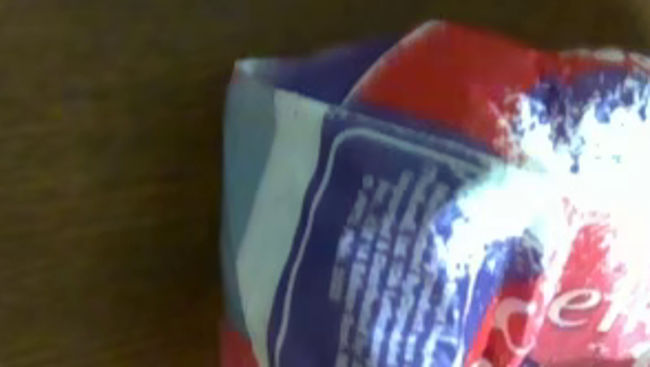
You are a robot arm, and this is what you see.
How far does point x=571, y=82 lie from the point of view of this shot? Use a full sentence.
Looking through the camera, point x=571, y=82 is about 9.0 cm away.

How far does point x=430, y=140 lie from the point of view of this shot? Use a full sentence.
Looking through the camera, point x=430, y=140 is about 7.5 cm away.

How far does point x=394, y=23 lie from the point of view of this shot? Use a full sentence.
Looking through the camera, point x=394, y=23 is about 13.2 cm away.

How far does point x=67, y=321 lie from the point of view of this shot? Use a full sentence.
Looking through the camera, point x=67, y=321 is about 10.6 cm away.

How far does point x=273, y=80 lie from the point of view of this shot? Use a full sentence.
Looking through the camera, point x=273, y=80 is about 9.1 cm away.

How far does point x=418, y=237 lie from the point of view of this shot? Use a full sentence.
Looking through the camera, point x=418, y=237 is about 7.1 cm away.

